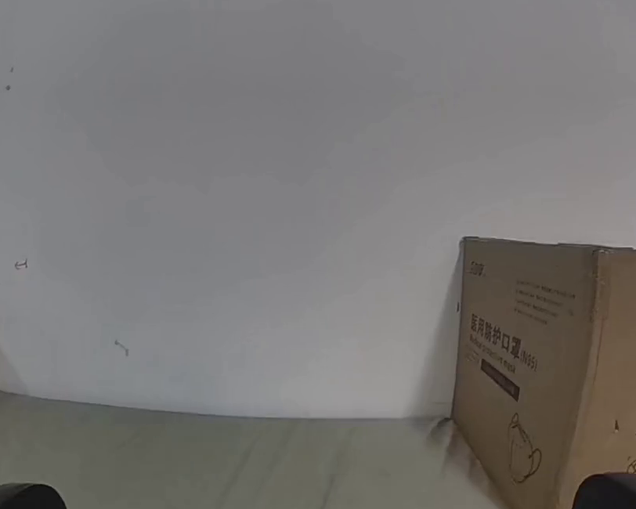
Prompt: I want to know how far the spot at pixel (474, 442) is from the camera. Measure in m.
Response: Close to 0.960 m.

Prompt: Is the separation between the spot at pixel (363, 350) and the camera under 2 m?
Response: Yep

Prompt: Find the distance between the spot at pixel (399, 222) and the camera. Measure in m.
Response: 1.146 m, roughly.

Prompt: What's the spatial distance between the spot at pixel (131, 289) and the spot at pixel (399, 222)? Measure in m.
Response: Roughly 0.739 m in a straight line.

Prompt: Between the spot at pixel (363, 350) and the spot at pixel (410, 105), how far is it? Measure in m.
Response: I'd say 0.663 m.

